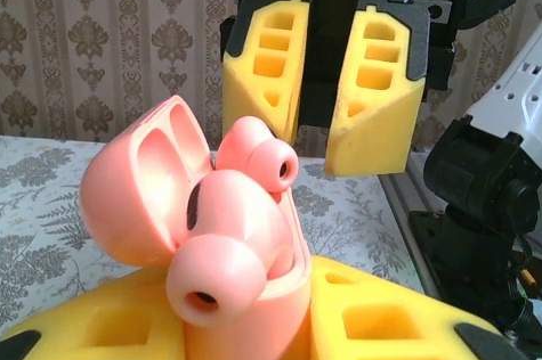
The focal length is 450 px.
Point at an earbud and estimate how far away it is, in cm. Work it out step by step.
Pixel: (237, 246)
Edges: (213, 325), (255, 182)
Apparent size = √((255 − 213)² + (325 − 182)²) = 149 px
Physical size ≈ 2.0 cm
Depth = focal length × physical size ÷ apparent size = 450 × 2.0 ÷ 149 = 6.0 cm
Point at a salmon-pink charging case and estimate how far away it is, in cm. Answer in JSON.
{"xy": [138, 182], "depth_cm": 6.1}
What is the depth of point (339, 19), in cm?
18.4
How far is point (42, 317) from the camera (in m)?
0.07
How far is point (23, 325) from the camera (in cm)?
6.7
